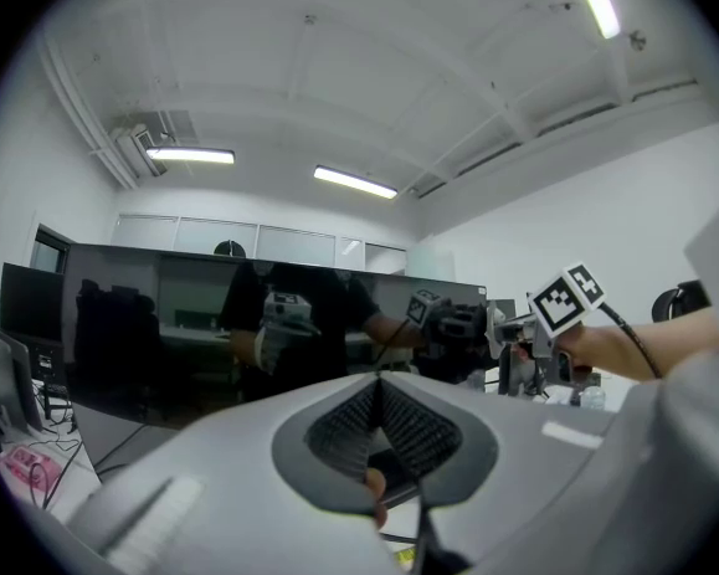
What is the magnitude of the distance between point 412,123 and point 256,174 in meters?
2.415

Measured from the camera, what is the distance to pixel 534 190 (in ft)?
5.241

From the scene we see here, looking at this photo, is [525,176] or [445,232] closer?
[525,176]

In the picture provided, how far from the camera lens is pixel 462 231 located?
266.9cm

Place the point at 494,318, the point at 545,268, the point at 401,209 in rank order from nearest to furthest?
the point at 494,318
the point at 545,268
the point at 401,209

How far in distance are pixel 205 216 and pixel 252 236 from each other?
2.514ft

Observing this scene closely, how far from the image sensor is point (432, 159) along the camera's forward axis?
2.556m

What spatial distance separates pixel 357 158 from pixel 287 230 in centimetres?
166.6

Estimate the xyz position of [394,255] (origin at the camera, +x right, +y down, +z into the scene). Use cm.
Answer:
(64.2, -60.1, 339.3)

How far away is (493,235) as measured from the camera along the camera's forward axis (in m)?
2.169

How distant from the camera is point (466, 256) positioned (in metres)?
2.581

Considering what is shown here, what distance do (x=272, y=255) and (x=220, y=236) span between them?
78.2 centimetres

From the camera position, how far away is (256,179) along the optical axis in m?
2.453

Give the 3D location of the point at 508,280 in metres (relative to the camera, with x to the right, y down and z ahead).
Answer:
(1.875, -0.085, 1.962)

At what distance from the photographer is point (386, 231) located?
3331 millimetres

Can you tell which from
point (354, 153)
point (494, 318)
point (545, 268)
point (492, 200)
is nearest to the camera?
point (494, 318)

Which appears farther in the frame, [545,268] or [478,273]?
[478,273]

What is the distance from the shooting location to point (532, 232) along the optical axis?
167.6cm

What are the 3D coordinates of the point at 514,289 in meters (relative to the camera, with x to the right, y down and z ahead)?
(1.902, 0.041, 1.881)

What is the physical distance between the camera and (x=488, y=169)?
218.8cm

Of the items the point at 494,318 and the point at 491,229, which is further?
the point at 491,229

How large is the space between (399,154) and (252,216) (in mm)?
2319

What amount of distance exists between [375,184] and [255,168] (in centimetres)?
192.6
